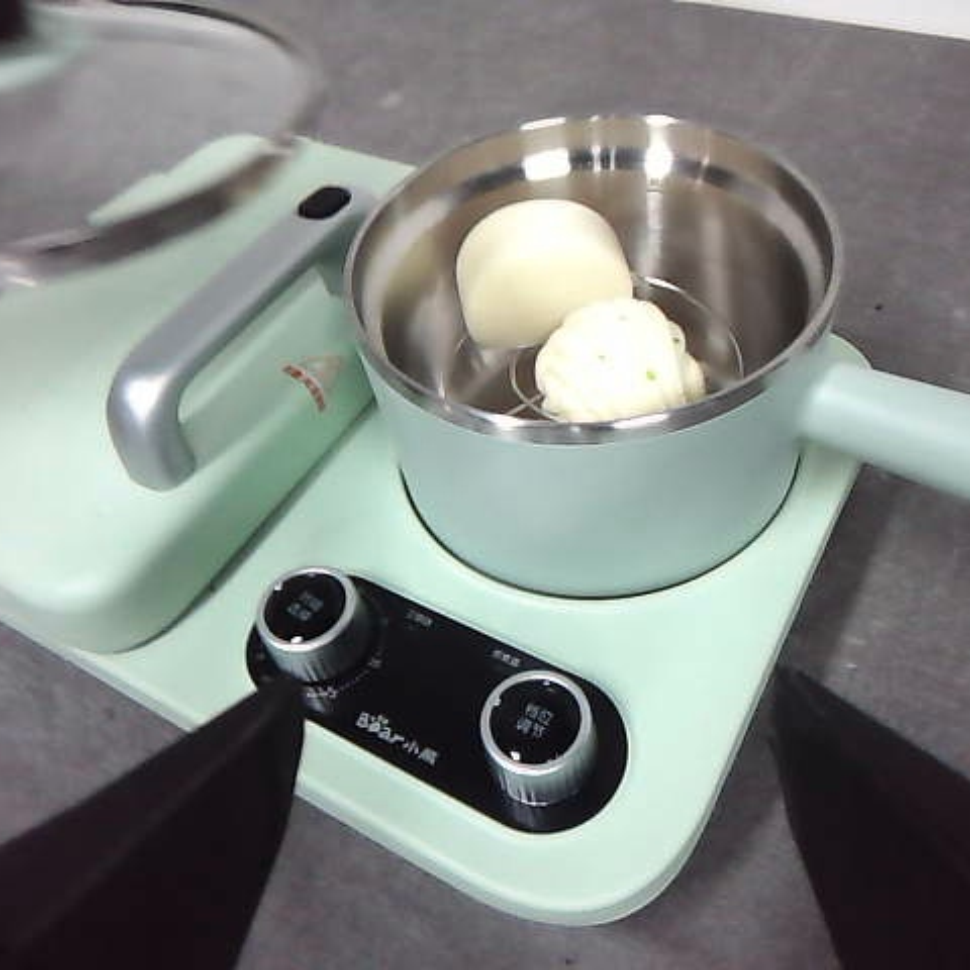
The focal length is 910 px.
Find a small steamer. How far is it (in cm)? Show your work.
Location: (599, 364)
Edges: (695, 125), (753, 536)
Span in the image = √((753 − 695)² + (536 − 125)²) = 415 px
Actual span ≈ 14.4 cm
Depth = focal length × actual span ÷ span in the image = 910 × 14.4 ÷ 415 = 31.6 cm
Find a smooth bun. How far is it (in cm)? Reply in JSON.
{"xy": [542, 269], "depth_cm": 31.8}
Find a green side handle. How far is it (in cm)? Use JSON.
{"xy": [952, 447], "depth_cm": 25.9}
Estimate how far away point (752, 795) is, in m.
0.317
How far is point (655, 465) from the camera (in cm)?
25.7
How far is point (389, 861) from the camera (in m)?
0.315
